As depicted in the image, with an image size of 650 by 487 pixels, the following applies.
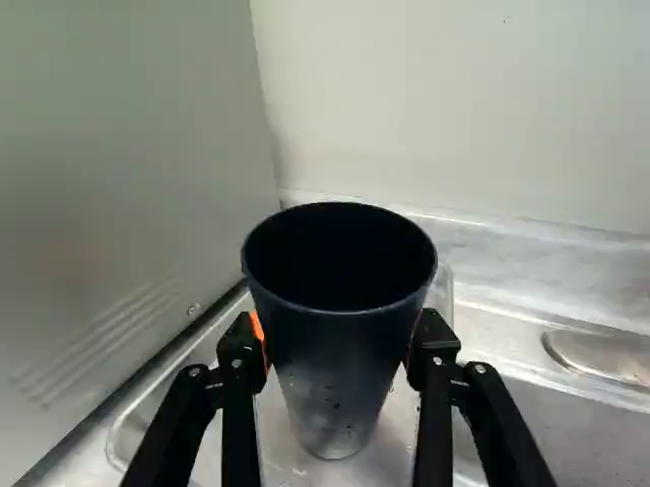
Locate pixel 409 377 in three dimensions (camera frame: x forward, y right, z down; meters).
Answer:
(0.135, 0.042, 0.070)

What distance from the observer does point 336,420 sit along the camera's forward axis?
12.7cm

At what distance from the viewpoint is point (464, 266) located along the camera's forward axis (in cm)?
33.3

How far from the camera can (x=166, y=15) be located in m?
0.18

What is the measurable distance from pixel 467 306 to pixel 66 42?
421mm

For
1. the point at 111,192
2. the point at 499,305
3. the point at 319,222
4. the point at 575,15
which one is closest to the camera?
the point at 319,222

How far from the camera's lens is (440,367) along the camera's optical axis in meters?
0.12

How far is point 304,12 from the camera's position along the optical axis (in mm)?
284

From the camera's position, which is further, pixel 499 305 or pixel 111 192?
pixel 499 305

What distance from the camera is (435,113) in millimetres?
285

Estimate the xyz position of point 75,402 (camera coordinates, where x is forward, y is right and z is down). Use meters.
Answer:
(0.177, -0.197, 0.114)

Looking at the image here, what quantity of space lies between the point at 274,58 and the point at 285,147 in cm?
11.2

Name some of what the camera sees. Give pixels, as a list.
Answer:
- dark cup (339, 336)

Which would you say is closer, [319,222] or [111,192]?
[319,222]

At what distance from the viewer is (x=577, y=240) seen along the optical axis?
0.27 m

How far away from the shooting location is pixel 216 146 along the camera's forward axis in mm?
244

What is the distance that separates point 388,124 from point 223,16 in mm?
201

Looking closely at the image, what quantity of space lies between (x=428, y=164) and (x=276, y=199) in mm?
213
